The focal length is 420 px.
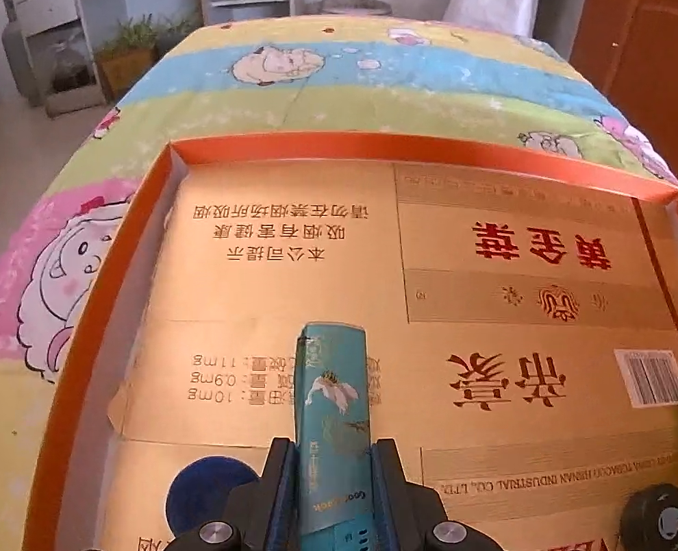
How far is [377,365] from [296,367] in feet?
0.093

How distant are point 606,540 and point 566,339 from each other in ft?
0.267

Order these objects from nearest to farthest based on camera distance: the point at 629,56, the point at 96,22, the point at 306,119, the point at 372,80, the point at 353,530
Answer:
the point at 353,530 < the point at 306,119 < the point at 372,80 < the point at 629,56 < the point at 96,22

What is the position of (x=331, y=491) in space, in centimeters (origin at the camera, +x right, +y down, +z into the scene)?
(-0.2, 5.8, 10.4)

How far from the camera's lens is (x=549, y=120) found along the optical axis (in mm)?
298

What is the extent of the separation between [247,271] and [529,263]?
0.122 m

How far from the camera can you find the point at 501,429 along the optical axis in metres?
0.129

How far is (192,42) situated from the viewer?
0.440 m

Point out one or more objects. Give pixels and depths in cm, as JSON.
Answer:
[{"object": "orange tray", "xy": [98, 298], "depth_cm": 13.0}, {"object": "cartoon-print quilt", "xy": [344, 79], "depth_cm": 32.2}, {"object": "dark blue round lid", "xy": [207, 490], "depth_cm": 10.3}, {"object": "teal lighter", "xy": [332, 421], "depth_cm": 11.7}, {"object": "black round cap", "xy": [656, 517], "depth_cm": 9.4}]

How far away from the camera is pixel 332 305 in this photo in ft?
0.518

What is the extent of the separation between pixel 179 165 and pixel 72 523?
16.4cm

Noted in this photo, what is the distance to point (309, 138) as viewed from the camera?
0.196 metres

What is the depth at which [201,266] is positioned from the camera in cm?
16.8

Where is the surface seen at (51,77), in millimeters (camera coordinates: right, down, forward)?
(-1270, -956, 1436)

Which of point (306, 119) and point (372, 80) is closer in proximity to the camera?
point (306, 119)

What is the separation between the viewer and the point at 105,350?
0.130m

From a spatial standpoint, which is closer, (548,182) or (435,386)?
(435,386)

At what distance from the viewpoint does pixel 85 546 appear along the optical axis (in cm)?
9.3
